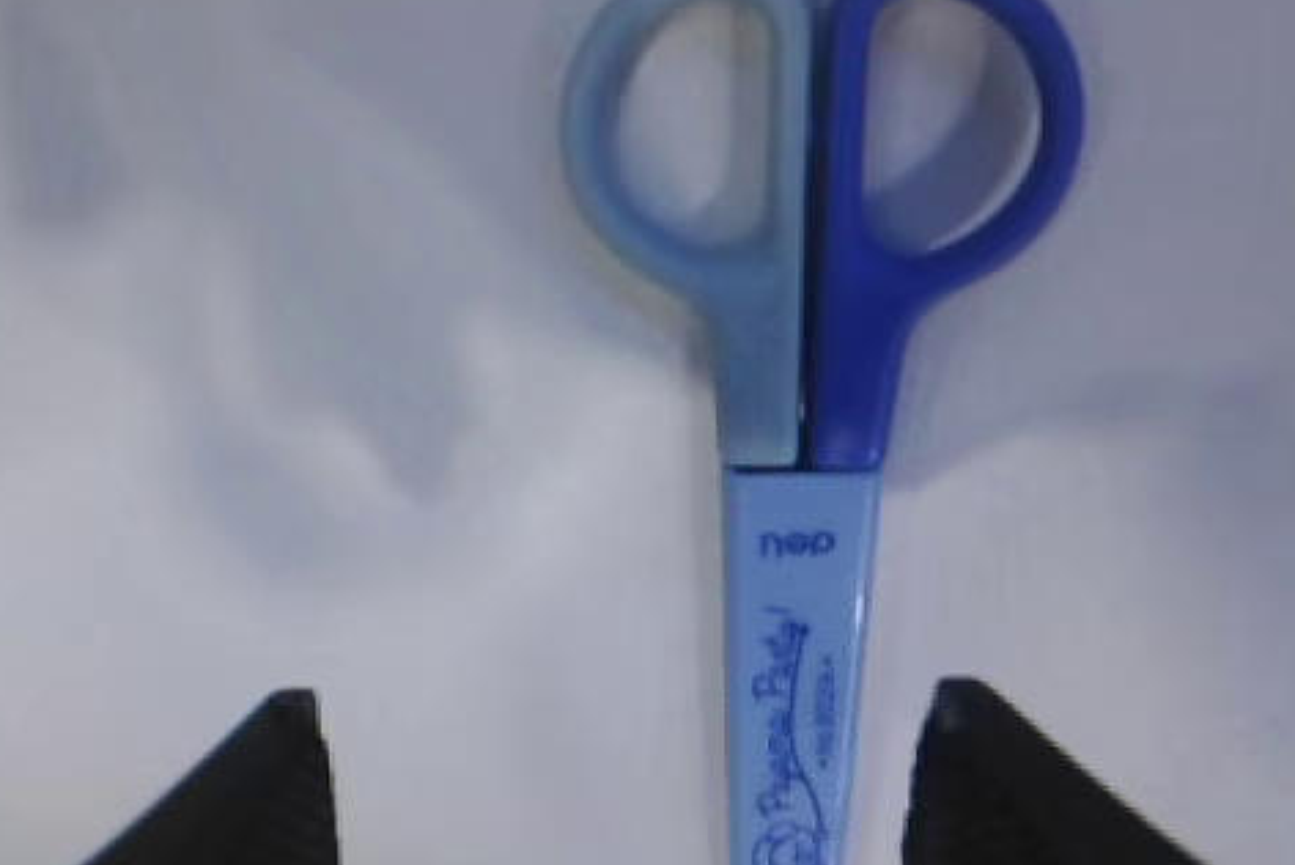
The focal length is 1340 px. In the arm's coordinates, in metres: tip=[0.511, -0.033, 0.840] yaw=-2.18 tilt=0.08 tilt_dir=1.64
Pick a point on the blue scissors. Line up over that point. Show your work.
Blue scissors: at (808, 479)
Spot straight below the gripper: (628, 483)
Offset right in the picture ~ 0.021 m
Offset up in the picture ~ 0.005 m
Picture right, in the arm's axes = (cos(yaw), sin(yaw)) = (cos(-2.18), sin(-2.18)) = (-0.572, -0.820)
Picture up, in the arm's axes = (-sin(yaw), cos(yaw)) = (0.820, -0.572)
Move = offset right * picture right + offset up * picture up = 0.021 * (-0.572, -0.820) + 0.005 * (0.820, -0.572) = (-0.008, -0.020) m
Goal = tip + move = (0.511, -0.033) + (-0.008, -0.020) = (0.503, -0.053) m
Distance to move = sqrt((-0.008)**2 + (-0.020)**2) = 0.022 m
Lined up already (within 0.02 m)? 0.022 >= 0.02, so no
